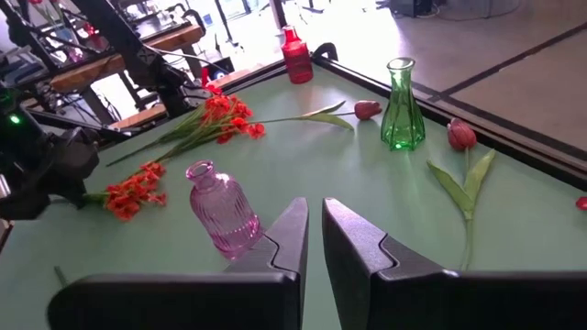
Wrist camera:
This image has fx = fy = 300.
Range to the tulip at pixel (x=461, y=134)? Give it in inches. About 15.6 inches.
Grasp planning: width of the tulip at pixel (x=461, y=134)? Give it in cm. 4.1 centimetres wide.
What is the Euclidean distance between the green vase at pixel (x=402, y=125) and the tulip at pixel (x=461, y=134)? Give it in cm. ~7.8 centimetres
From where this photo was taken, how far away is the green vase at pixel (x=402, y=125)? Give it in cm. The camera is 42.9 centimetres from the green vase at pixel (x=402, y=125).
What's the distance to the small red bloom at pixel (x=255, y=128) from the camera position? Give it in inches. About 22.3 inches.
